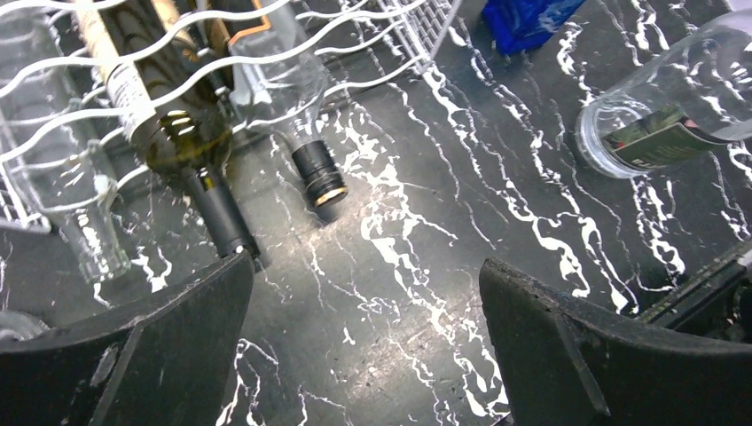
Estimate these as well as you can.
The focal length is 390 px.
Suppose the label at column 659, row 141 is pushed on its right side, camera view. Does it slide toward the black cap at column 322, row 177?
Options: yes | no
yes
Sliding the dark bottle at column 178, row 133 straight sideways out of the frame, which way is the shorter trip, left or right?
Options: left | right
left
Suppose the arm on whichever side of the frame is closer handles the label at column 659, row 141. Is that the left-side arm?
Options: yes | no
no
From the camera's view, to which side is the dark bottle at column 178, row 133 displaced from the gripper, right or left?
Options: right | left
left
